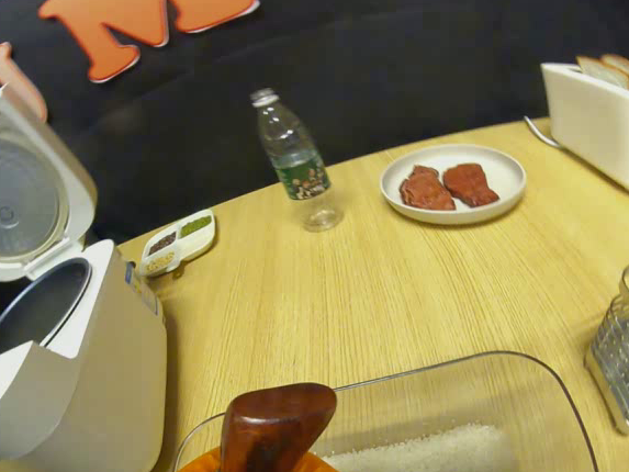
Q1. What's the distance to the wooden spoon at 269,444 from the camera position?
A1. 3.0 in

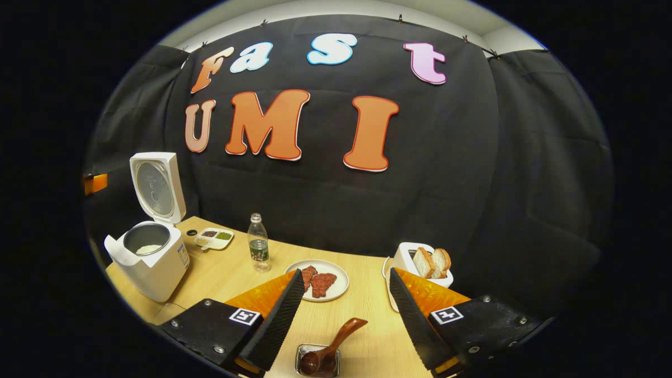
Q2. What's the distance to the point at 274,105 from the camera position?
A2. 22.8 in

